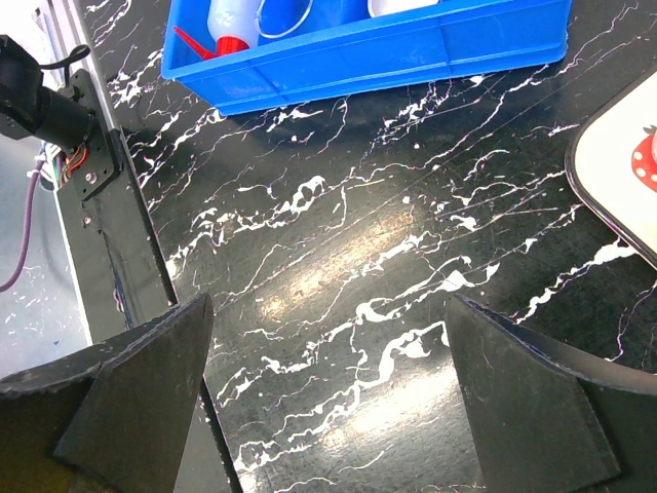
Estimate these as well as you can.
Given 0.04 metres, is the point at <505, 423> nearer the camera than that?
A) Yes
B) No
B
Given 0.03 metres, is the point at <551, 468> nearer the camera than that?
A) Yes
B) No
B
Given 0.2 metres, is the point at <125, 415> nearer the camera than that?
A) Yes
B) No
A
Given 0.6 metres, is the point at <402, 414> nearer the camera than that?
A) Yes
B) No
A
